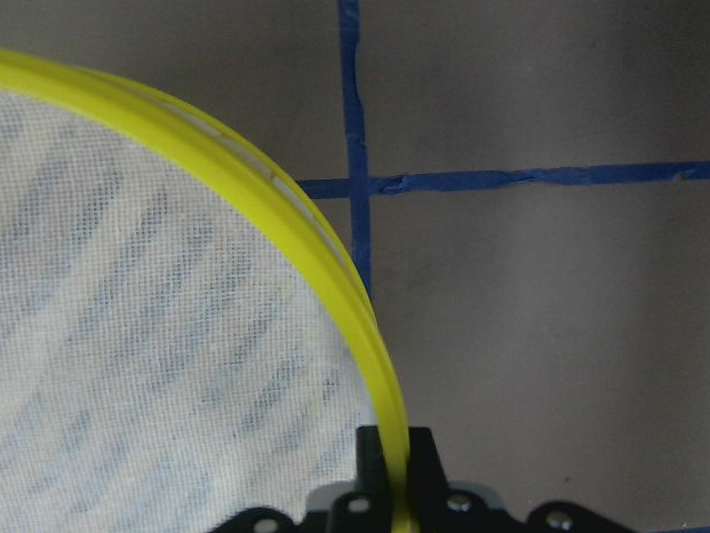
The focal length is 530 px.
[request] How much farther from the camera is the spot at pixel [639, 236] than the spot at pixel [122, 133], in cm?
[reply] 18.8
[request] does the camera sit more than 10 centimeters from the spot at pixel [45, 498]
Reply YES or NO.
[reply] YES
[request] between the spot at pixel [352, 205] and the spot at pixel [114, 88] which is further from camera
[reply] spot at pixel [352, 205]
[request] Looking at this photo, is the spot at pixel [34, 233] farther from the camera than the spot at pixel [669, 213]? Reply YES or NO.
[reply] NO
